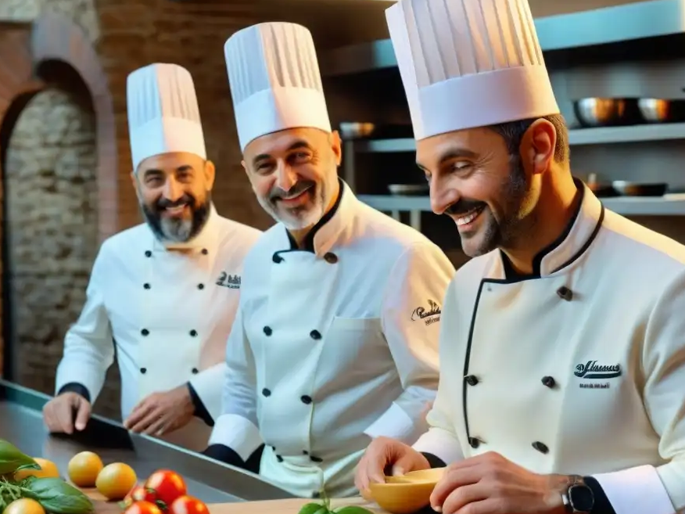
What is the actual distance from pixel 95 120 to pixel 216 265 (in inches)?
123

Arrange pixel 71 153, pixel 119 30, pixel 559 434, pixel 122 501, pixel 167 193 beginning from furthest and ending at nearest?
pixel 71 153 > pixel 119 30 > pixel 167 193 > pixel 122 501 > pixel 559 434

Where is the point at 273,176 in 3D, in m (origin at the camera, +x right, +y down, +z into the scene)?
(-0.17, -0.20, 2.73)

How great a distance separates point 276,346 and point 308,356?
10 centimetres

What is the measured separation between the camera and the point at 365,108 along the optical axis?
18.6ft

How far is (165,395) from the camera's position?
3.22m

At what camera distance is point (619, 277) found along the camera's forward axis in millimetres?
1761

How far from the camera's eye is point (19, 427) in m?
3.28

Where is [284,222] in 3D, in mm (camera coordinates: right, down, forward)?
(-144, -85, 2788)

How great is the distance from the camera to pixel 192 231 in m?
3.58

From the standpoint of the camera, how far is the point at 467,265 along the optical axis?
2.07 metres

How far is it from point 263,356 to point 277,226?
1.16 feet

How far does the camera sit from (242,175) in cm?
582

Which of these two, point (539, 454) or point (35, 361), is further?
point (35, 361)

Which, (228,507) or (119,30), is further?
(119,30)

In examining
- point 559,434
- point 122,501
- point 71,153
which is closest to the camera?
point 559,434

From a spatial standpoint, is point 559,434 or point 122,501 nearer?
point 559,434

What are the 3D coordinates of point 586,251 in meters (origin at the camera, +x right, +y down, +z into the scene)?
(0.39, -0.01, 1.82)

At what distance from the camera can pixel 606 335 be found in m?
1.75

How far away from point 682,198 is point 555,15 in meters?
1.19

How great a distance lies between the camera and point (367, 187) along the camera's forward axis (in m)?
5.45

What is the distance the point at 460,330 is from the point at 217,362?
171 centimetres

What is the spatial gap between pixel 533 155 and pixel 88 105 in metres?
5.03
